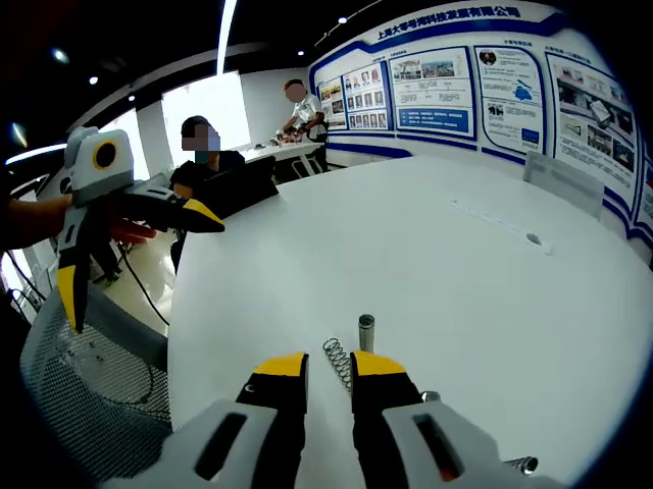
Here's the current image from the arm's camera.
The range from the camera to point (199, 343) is 19.8 cm.
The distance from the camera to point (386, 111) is 244.2 cm.
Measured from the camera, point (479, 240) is 29.9 cm away.
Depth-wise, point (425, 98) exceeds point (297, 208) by 131.8 cm.
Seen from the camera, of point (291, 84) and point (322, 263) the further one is point (291, 84).
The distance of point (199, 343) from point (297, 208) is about 37.0 cm.
